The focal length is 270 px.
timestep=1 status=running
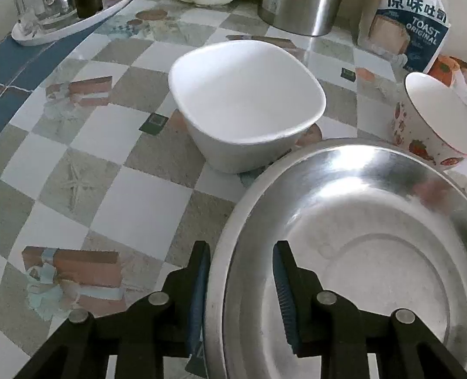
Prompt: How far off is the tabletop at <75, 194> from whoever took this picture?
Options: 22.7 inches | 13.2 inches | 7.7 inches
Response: 7.7 inches

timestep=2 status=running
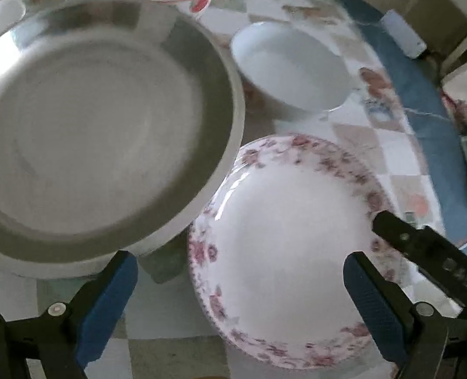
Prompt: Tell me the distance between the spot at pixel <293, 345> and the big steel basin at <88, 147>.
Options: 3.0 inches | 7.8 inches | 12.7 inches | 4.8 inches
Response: 7.8 inches

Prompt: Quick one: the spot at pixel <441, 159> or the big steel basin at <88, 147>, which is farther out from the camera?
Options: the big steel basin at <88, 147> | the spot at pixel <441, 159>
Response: the spot at pixel <441, 159>

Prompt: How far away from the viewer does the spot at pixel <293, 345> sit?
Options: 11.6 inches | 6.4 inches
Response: 6.4 inches

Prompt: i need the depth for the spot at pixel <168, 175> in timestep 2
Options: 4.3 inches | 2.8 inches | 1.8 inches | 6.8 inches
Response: 6.8 inches

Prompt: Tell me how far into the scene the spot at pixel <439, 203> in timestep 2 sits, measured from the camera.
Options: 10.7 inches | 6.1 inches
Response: 10.7 inches

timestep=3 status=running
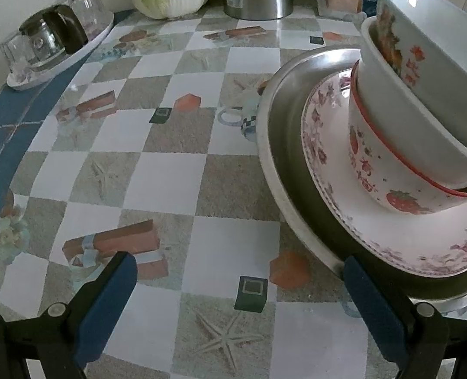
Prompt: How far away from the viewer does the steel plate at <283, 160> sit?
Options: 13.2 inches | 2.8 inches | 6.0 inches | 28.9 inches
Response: 6.0 inches

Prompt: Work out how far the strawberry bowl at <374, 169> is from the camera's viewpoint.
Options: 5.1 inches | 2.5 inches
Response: 5.1 inches

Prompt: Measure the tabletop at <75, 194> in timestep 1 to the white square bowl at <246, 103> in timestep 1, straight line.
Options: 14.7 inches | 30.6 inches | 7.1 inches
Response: 7.1 inches

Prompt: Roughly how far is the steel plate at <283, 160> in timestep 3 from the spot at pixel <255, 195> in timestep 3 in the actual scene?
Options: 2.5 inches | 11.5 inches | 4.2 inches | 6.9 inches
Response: 2.5 inches

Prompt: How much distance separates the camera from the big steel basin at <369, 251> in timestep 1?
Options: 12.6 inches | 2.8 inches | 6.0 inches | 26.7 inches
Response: 6.0 inches

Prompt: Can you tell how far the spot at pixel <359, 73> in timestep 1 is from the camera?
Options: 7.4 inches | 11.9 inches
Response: 11.9 inches

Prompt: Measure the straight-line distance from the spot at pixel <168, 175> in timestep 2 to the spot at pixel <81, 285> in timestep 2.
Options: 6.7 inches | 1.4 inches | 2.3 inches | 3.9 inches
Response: 3.9 inches

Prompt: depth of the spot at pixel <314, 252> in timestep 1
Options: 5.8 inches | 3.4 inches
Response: 5.8 inches

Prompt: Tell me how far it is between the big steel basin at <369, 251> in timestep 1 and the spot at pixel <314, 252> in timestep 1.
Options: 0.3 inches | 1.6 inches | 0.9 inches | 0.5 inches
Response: 1.6 inches

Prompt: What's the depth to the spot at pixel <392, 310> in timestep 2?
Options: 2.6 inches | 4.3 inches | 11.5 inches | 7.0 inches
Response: 2.6 inches

